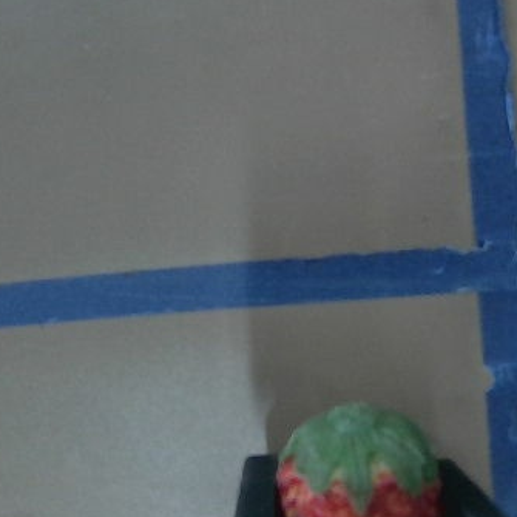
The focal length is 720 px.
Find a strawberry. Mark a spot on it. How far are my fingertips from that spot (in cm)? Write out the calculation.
Where the fingertips would meet: pixel (354, 499), depth ~ 16.0 cm
Strawberry: pixel (357, 471), depth ~ 13.0 cm
Ahead = object depth - fingertip depth = 13.0 - 16.0 = -3.0 cm
Right of the fingertips ~ -0.2 cm
Down from the fingertips ~ -1.6 cm
Straight-line distance = sqrt(ahead**2 + right**2 + down**2) = sqrt((-3.0)**2 + (-0.2)**2 + (-1.6)**2) = 3.4 cm
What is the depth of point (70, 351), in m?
0.159
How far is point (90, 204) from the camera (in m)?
0.153
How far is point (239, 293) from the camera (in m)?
0.152
